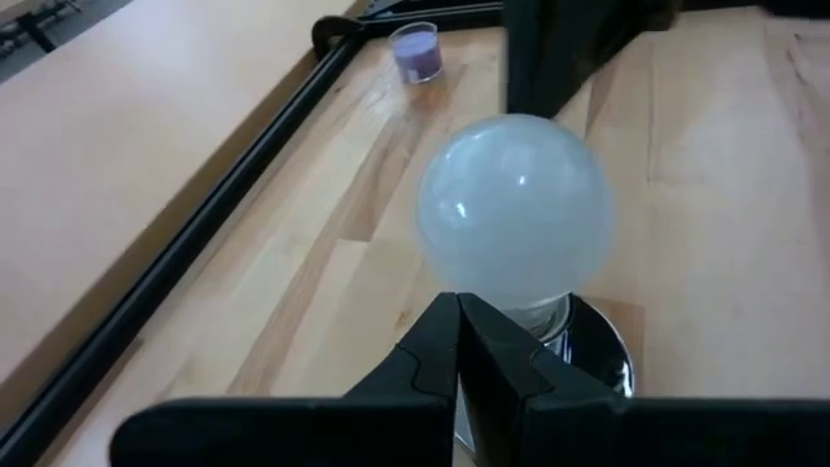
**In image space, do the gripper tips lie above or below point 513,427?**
above

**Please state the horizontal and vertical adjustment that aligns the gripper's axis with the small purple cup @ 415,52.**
left: 15 millimetres, then up: 87 millimetres

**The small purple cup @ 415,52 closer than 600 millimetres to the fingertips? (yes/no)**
yes

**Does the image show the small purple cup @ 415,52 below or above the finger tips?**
above

